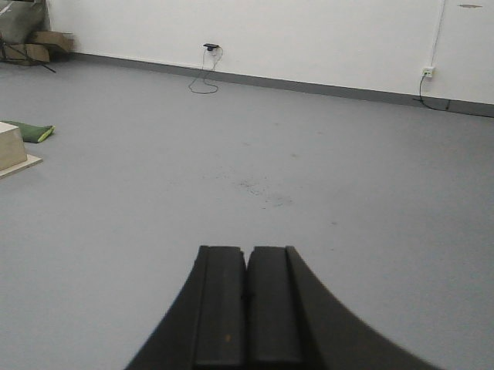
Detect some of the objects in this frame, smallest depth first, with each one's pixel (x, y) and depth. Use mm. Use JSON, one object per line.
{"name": "wooden board", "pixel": [32, 160], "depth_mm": 2263}
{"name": "green cushion", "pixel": [30, 133], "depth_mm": 2562}
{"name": "white power outlet", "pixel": [427, 72], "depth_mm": 3080}

